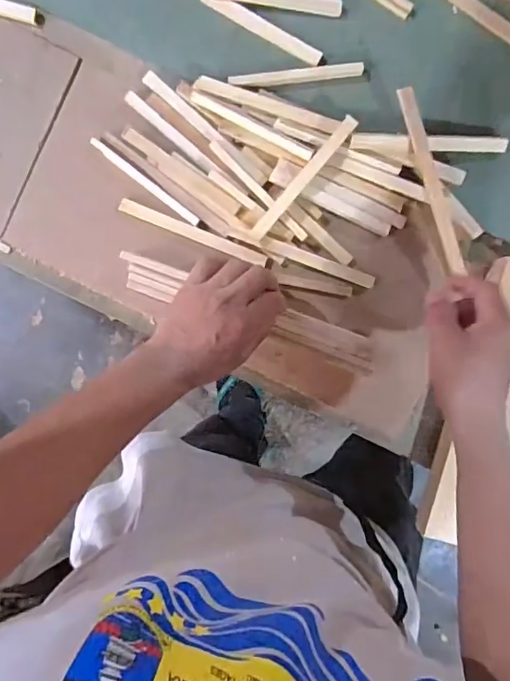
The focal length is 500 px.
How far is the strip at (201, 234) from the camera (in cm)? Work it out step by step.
Endpoints: (120, 204), (267, 264)
Real size ≈ 16.9 cm
Size in pixels = √((267 - 120)² + (264 - 204)²) = 159 px
Depth = focal length × real size / size in pixels = 500 × 16.9 / 159 = 53.1 cm
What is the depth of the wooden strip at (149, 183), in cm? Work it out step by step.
Endpoints: (91, 138), (196, 226)
Real size ≈ 14.5 cm
Size in pixels = √((196 - 91)² + (226 - 138)²) = 137 px
Depth = focal length × real size / size in pixels = 500 × 14.5 / 137 = 52.9 cm
